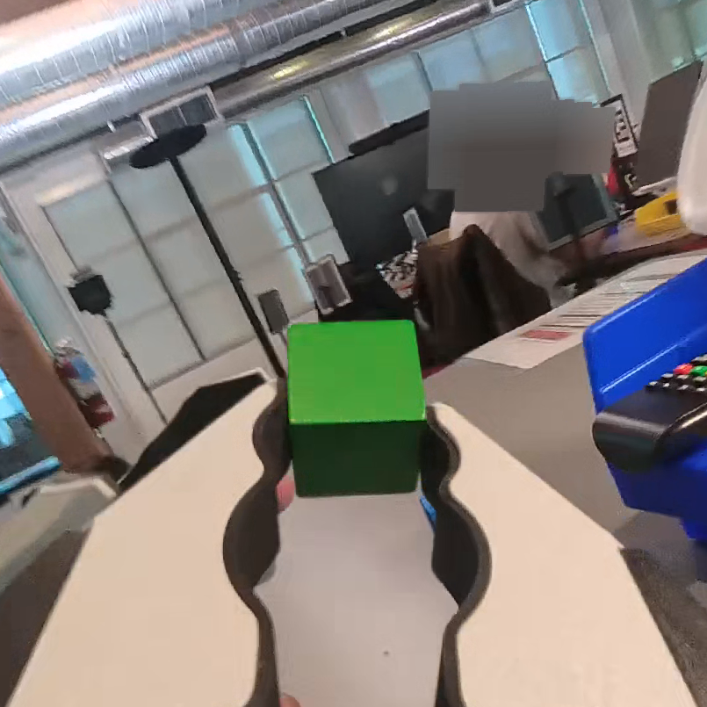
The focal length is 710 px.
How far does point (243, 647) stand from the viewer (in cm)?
7.4

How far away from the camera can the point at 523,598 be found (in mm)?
81

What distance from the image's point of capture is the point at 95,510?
152mm

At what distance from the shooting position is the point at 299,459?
0.130 meters

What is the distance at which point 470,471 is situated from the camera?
0.107m

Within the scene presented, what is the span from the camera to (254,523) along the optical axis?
99mm

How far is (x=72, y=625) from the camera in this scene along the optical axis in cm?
7.6

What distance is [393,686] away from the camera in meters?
0.283

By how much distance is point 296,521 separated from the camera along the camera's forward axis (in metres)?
0.567
